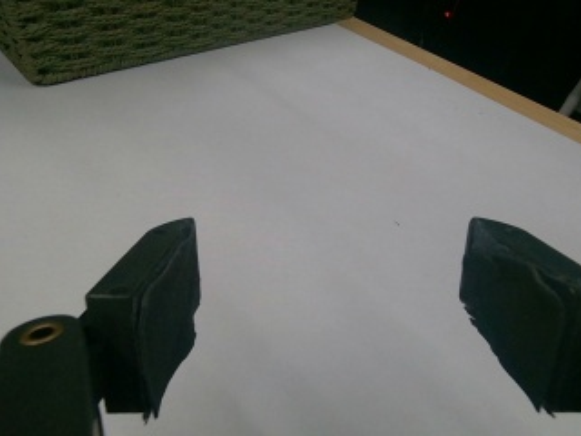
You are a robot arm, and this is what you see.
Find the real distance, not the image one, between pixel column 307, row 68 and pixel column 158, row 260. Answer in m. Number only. 0.348
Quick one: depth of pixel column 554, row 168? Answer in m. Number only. 0.313
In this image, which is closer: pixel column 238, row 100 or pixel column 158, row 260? pixel column 158, row 260
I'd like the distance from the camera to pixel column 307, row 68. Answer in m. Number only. 0.385
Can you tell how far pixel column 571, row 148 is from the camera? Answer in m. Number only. 0.340
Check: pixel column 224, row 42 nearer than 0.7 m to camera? Yes.
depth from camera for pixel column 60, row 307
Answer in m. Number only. 0.177
